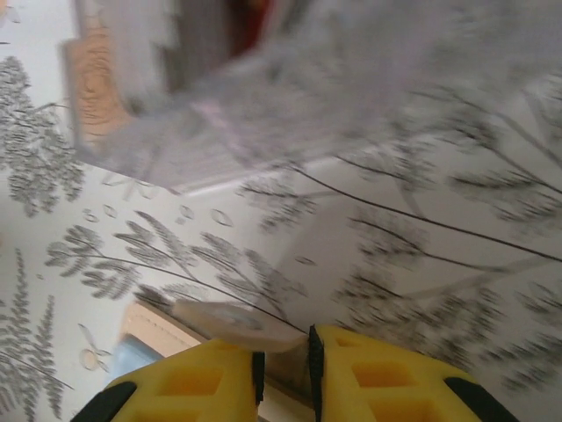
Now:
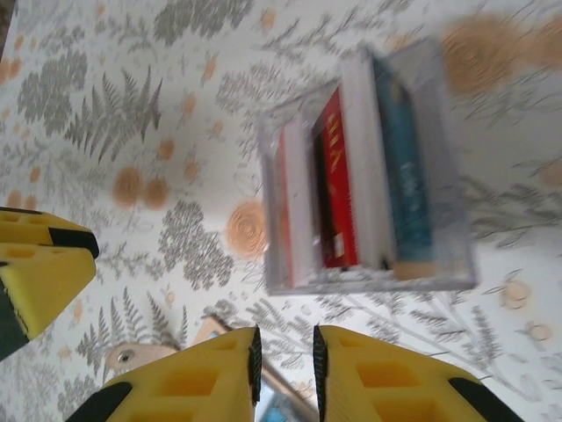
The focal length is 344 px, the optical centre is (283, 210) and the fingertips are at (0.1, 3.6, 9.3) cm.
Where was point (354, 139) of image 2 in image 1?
out of view
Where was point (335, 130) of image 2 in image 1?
out of view
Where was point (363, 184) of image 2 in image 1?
out of view
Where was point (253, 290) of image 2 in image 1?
[123, 196]
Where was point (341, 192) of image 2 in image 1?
out of view
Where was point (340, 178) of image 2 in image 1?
out of view
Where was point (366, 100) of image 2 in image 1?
out of view
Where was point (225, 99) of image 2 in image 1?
out of view
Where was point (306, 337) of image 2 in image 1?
[226, 271]
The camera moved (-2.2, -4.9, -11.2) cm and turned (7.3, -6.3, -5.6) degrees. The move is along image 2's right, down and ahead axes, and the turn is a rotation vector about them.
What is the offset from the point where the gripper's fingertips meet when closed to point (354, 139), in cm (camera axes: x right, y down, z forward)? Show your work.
Same point in image 1: out of view, so can't triangulate
Depth ≈ 12.9 cm
Right of the camera = (x - centre x) × depth / focal length = (354 - 283) × 12.9 / 344 = 2.7 cm
Down from the camera = (y - centre y) × depth / focal length = (139 - 210) × 12.9 / 344 = -2.7 cm
From the fingertips = (right, down, depth) - fingertips = (2.7, -2.7, 12.9) - (0.1, 3.6, 9.3) = (2.6, -6.3, 3.6) cm
Between the fingers? no
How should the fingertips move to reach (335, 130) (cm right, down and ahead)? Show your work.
Same point in image 1: out of view, so can't triangulate
Depth ≈ 17.2 cm
Right of the camera = (x - centre x) × depth / focal length = (335 - 283) × 17.2 / 344 = 2.6 cm
Down from the camera = (y - centre y) × depth / focal length = (130 - 210) × 17.2 / 344 = -4.0 cm
From the fingertips = (right, down, depth) - fingertips = (2.6, -4.0, 17.2) - (0.1, 3.6, 9.3) = (2.5, -7.6, 7.9) cm
Between the fingers? no
